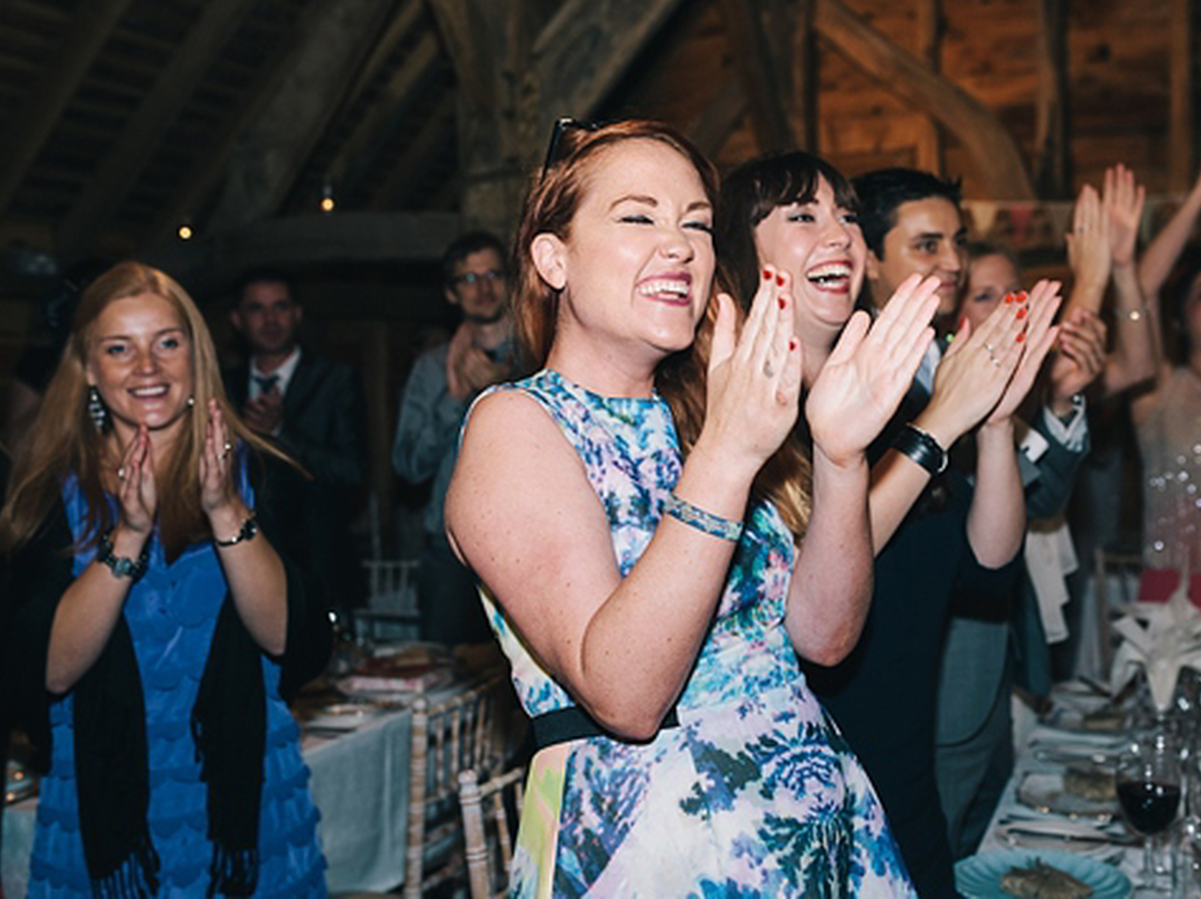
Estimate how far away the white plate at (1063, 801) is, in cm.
201.4
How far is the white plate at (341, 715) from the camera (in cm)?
283.9
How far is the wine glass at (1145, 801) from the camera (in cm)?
170.5
